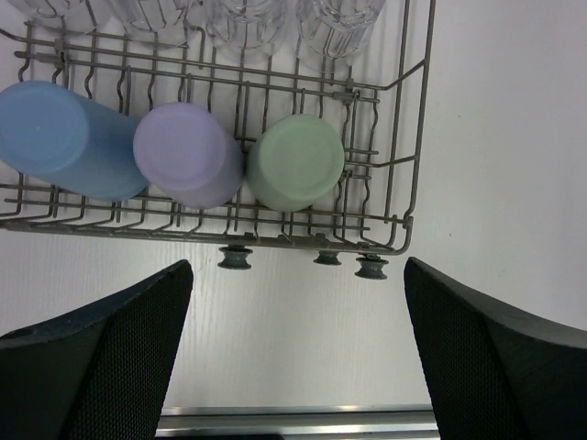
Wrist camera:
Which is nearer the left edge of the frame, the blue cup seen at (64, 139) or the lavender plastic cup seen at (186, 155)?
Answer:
the blue cup
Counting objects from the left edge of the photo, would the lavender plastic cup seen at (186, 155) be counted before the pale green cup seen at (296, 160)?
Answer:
yes
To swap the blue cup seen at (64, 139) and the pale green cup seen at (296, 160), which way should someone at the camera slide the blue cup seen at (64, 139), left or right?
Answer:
right
